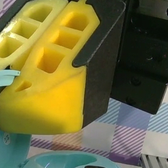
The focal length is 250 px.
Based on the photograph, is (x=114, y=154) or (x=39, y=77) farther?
(x=114, y=154)

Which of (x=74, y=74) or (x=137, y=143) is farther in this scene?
(x=137, y=143)

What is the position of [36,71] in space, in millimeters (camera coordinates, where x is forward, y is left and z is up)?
(90, 17, 5)

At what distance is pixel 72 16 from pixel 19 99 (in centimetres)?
4.6

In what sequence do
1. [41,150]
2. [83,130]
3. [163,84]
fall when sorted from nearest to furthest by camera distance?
[163,84] < [41,150] < [83,130]

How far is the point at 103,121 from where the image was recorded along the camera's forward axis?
70.4 cm

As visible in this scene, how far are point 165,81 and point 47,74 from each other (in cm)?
7.7

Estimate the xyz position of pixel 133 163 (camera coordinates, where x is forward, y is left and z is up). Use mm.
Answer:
(729, -147, -239)

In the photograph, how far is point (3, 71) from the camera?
8.0 cm

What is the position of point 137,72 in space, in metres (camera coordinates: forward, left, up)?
(0.145, -0.030, 0.006)

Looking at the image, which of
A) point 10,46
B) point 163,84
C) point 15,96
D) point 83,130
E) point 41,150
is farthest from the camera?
point 83,130

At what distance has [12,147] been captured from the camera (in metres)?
0.093

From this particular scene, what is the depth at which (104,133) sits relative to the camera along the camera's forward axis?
0.713m

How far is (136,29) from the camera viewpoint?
0.454 ft

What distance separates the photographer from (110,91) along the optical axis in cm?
12.3

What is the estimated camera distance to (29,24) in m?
0.109

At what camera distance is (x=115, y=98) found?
157 millimetres

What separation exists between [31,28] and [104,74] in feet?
0.123

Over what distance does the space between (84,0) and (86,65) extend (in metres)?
0.039

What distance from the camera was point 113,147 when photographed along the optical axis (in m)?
0.721

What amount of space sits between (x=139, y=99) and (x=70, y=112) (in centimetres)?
6.8

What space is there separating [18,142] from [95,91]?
0.038 m

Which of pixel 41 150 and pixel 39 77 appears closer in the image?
pixel 39 77
